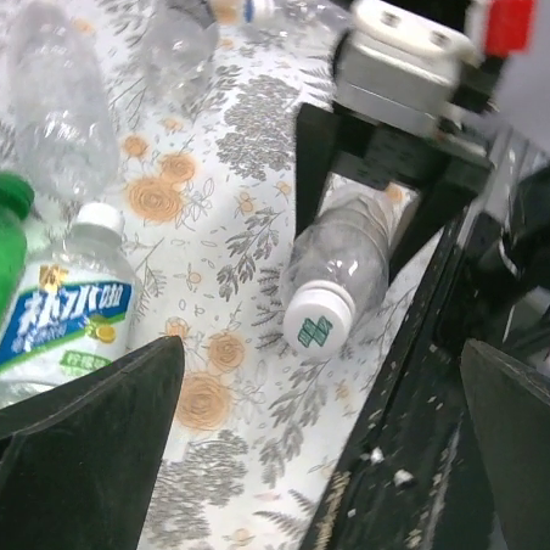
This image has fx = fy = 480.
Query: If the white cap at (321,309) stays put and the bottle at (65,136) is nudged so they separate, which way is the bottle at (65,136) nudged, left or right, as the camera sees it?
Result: left
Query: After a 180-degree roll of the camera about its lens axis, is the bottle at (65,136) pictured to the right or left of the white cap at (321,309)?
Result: right
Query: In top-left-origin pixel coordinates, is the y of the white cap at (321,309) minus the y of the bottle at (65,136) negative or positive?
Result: positive
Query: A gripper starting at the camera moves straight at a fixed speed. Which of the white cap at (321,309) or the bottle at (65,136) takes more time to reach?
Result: the bottle
